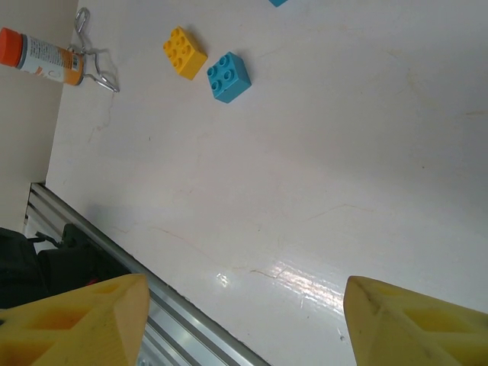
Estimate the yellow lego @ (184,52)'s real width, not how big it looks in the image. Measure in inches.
It measures about 1.4 inches.

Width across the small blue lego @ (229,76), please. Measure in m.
I'd put it at 0.038 meters.

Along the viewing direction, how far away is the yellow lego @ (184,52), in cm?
Approximately 30.7 centimeters.

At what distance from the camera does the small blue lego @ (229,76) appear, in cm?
The camera is 26.7 centimeters from the small blue lego @ (229,76).

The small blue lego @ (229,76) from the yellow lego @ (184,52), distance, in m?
The distance is about 0.074 meters.

